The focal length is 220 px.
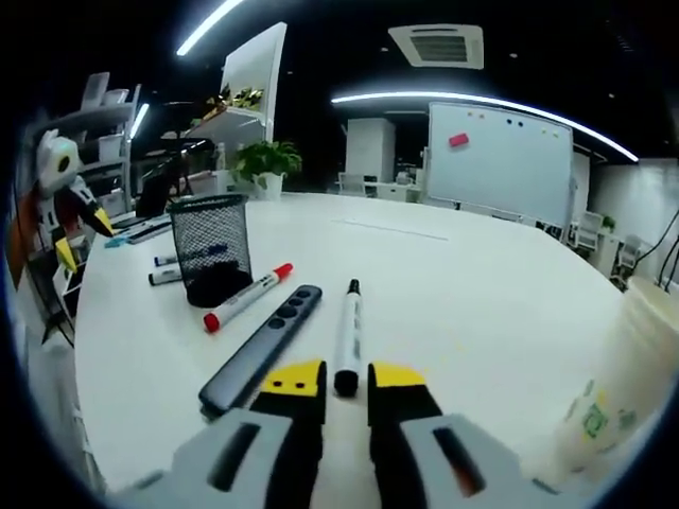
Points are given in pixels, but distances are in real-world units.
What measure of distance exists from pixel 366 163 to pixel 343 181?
8.026 feet

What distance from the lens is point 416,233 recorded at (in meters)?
0.48

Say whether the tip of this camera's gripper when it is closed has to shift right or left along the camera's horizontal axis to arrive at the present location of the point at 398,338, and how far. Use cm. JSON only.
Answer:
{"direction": "right", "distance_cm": 2.6}

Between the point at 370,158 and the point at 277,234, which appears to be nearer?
the point at 277,234

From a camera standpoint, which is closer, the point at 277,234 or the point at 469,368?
the point at 469,368

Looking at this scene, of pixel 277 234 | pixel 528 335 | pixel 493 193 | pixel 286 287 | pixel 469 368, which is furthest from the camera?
pixel 493 193

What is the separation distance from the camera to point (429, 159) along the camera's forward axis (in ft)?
3.77

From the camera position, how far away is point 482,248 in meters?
0.40

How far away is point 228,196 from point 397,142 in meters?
6.37

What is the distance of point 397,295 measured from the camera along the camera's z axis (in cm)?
22.6

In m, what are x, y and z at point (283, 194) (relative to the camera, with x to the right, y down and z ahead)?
(-0.414, -0.382, 1.340)

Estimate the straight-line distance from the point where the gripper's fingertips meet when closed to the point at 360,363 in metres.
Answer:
0.02

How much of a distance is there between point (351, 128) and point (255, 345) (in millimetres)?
6391

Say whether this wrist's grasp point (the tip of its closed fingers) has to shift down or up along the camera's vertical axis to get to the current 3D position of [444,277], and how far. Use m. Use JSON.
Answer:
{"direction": "up", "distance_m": 0.027}

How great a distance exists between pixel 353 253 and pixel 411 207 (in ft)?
2.19

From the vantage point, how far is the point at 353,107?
471.1cm

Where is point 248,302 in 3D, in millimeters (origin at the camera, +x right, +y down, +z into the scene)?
(-92, 44, 188)

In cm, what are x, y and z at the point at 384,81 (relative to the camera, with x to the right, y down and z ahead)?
(59.5, -293.7, 290.3)

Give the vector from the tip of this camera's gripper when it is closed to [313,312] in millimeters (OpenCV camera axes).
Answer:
(-43, -5, 64)

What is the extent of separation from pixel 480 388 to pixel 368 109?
5955 millimetres

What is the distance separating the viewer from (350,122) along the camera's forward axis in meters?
5.42

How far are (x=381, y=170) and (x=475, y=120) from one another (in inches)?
191.00

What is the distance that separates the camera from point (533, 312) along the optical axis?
181mm

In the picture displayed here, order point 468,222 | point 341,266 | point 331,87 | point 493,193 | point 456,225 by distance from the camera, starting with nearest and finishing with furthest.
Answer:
point 341,266 → point 456,225 → point 468,222 → point 493,193 → point 331,87

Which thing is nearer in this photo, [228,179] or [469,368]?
[469,368]

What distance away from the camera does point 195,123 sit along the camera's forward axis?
109.2 centimetres

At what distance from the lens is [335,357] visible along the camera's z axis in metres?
0.14
